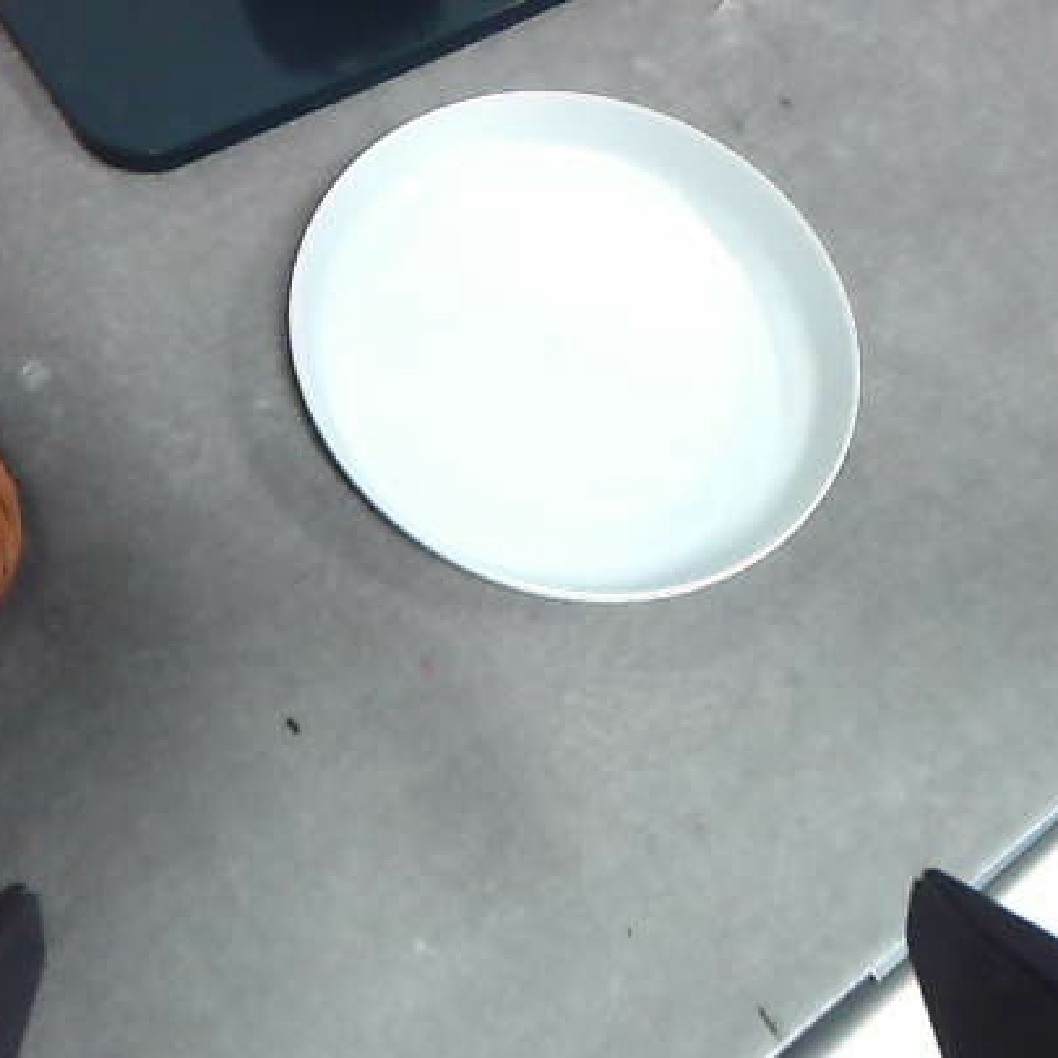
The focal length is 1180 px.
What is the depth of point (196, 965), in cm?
31.8
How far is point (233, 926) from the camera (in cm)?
32.3
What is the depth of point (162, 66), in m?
0.41
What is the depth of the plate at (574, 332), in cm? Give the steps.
Real size ~ 18.7 cm
Edges: (317, 217), (834, 475)
Apparent size = sqrt((834 - 317)**2 + (475 - 217)**2) = 578 px
Distance from the camera = focal length * real size / apparent size = 1180 * 18.7 / 578 = 38.2 cm
